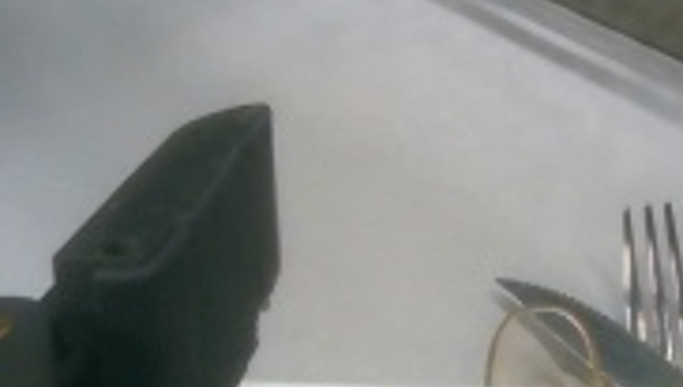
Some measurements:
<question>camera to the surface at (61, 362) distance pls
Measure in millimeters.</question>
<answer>70 millimeters.</answer>
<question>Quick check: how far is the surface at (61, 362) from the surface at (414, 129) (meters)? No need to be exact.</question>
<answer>0.21 meters.</answer>
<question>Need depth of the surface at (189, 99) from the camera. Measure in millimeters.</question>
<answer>312 millimeters.</answer>
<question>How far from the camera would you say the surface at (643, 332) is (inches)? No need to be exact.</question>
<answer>8 inches.</answer>
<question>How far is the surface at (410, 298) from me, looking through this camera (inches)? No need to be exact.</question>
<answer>9 inches.</answer>
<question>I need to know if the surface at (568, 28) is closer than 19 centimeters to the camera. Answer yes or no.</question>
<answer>No.</answer>
